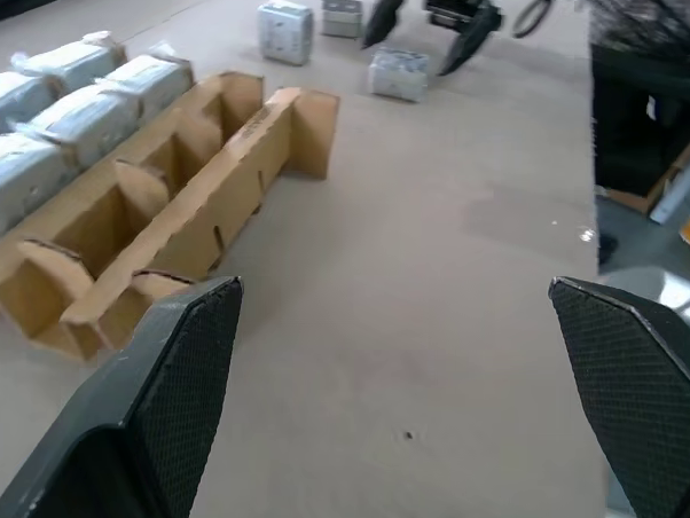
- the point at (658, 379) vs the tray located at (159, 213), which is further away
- Farther: the tray located at (159, 213)
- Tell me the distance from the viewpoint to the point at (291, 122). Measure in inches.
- About 9.9 inches from the camera.
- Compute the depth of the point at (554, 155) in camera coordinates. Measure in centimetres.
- Estimated at 31.0 centimetres.
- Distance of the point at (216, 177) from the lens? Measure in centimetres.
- Somewhere near 19.7 centimetres.
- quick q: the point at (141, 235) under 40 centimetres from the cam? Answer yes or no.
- yes
